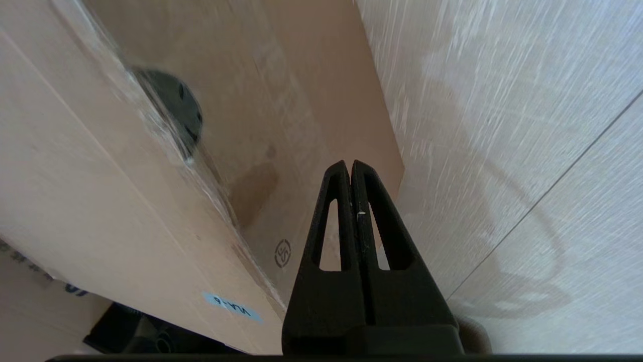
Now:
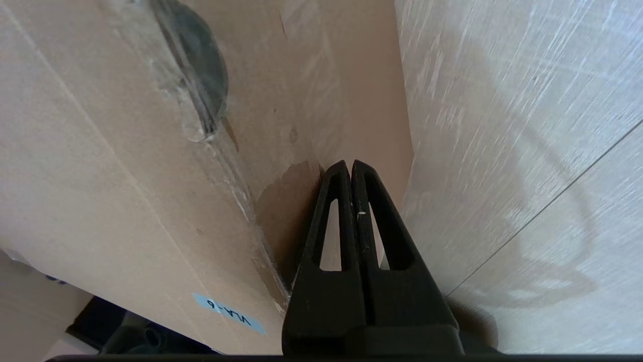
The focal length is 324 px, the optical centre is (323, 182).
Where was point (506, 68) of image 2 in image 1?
[462, 112]
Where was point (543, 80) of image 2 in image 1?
[495, 122]
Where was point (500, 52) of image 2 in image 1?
[456, 99]
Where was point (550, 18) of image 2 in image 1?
[492, 74]
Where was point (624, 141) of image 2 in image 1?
[570, 172]
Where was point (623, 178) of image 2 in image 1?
[575, 203]
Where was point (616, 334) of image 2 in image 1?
[596, 343]
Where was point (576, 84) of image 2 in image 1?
[522, 125]
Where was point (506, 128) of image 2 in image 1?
[470, 160]
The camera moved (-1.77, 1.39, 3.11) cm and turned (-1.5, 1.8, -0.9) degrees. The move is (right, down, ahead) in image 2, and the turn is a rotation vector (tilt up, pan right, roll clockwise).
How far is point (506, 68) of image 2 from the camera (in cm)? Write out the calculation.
In image 1: (462, 112)
Lens distortion: small
Corrected for the turn = (462, 112) rotated by (1.5, -1.8, 0.9) degrees = (452, 106)
Parallax in x = 452 − 506 = -54 px
Pixels from centre = 452 − 323 = 129 px
Depth = (focal length × move right − pixels from centre × move ahead) ÷ parallax = (324 × (-1.77) − 129 × 3.11) ÷ (-54) = (-573.48 − 401.19) ÷ (-54) = -974.67 ÷ (-54) = 18.0 cm
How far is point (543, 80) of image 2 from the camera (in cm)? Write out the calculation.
In image 1: (495, 122)
Lens distortion: small
Corrected for the turn = (495, 122) rotated by (1.5, -1.8, 0.9) degrees = (484, 117)
Parallax in x = 484 − 543 = -59 px
Pixels from centre = 484 − 323 = 161 px
Depth = (focal length × move right − pixels from centre × move ahead) ÷ parallax = (324 × (-1.77) − 161 × 3.11) ÷ (-59) = (-573.48 − 500.71) ÷ (-59) = -1074.19 ÷ (-59) = 18.2 cm
